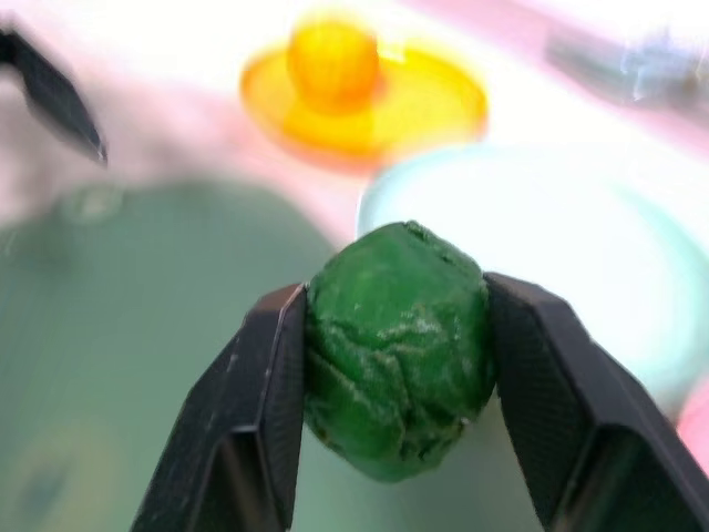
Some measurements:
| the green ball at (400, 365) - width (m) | 0.035 |
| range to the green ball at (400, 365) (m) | 0.077 |
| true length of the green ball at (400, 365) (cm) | 5.2 |
